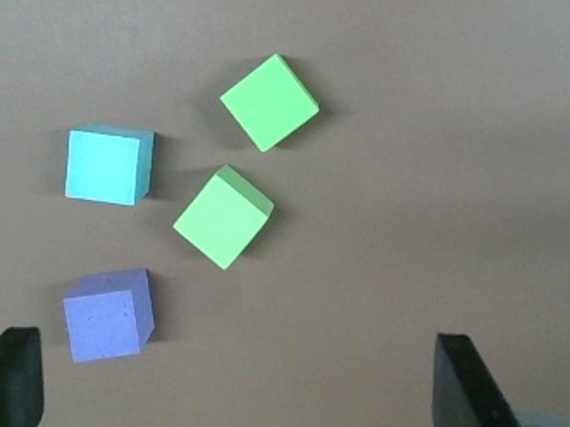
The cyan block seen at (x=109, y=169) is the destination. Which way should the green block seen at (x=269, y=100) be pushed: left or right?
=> left
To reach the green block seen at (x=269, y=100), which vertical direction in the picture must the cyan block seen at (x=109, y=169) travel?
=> up
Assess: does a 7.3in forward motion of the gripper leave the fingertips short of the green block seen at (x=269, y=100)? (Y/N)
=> Y
